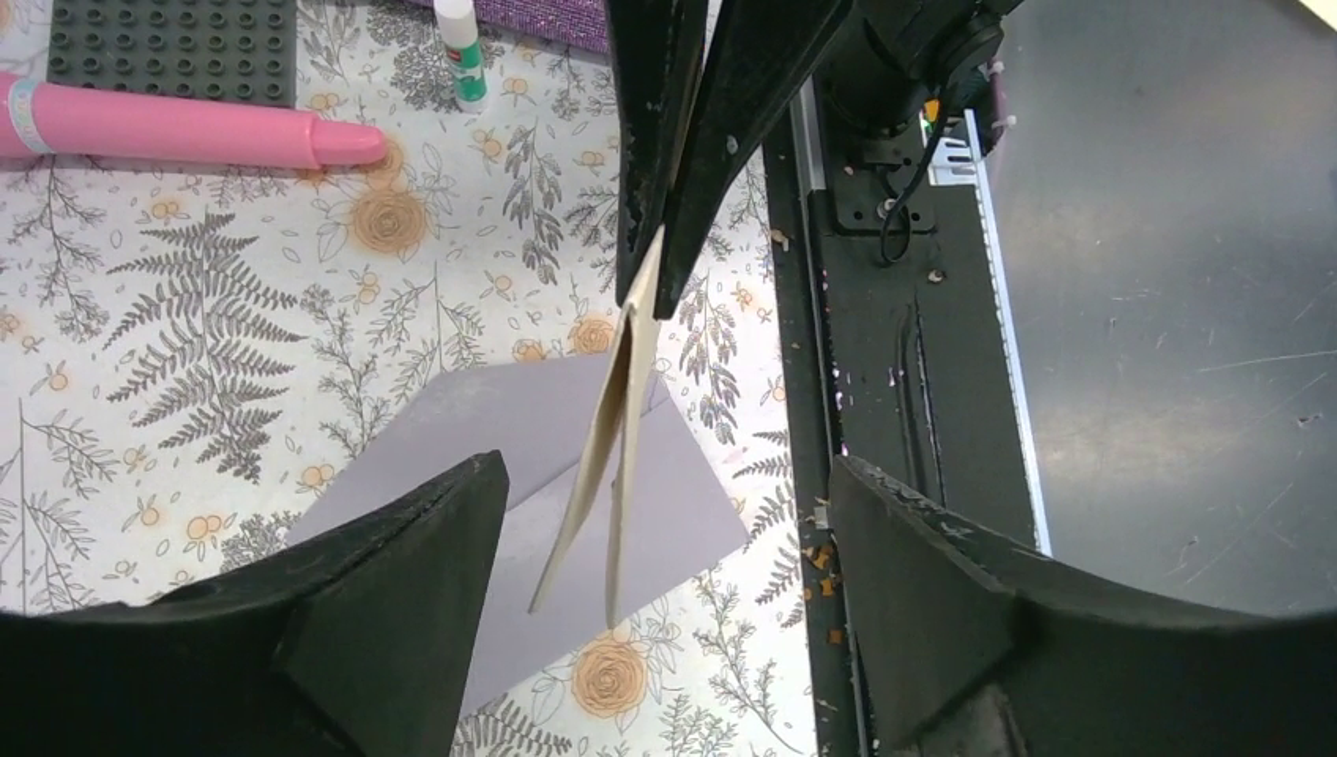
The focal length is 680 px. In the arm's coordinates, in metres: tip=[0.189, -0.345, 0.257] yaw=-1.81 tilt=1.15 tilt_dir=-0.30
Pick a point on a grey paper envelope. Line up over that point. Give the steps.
Grey paper envelope: pixel (513, 409)
Where the gripper would land: (606, 533)
Error right in the image ≈ -0.056 m
Error up in the image ≈ 0.068 m
Image right, in the arm's axes = (cos(yaw), sin(yaw)) = (cos(-1.81), sin(-1.81)) = (-0.237, -0.972)
Image up, in the arm's axes = (-sin(yaw), cos(yaw)) = (0.972, -0.237)
Move = error right × image right + error up × image up = -0.056 × (-0.237, -0.972) + 0.068 × (0.972, -0.237) = (0.079, 0.038) m
New position = tip + move = (0.189, -0.345) + (0.079, 0.038) = (0.268, -0.307) m
Distance to move = √(0.079² + 0.038²) = 0.088 m
Lined up to begin with (within 0.02 m)? 0.088 ≥ 0.02, so no
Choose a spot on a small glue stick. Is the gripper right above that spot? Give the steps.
Small glue stick: pixel (458, 40)
Where the gripper would land: (606, 533)
Error right in the image ≈ -0.092 m
Error up in the image ≈ 0.253 m
Image right, in the arm's axes = (cos(yaw), sin(yaw)) = (cos(-1.81), sin(-1.81)) = (-0.237, -0.972)
Image up, in the arm's axes = (-sin(yaw), cos(yaw)) = (0.972, -0.237)
Move = error right × image right + error up × image up = -0.092 × (-0.237, -0.972) + 0.253 × (0.972, -0.237) = (0.268, 0.029) m
New position = tip + move = (0.189, -0.345) + (0.268, 0.029) = (0.457, -0.316) m
Distance to move = √(0.268² + 0.029²) = 0.270 m
Lined up (within 0.02 m)? 0.270 ≥ 0.02, so no
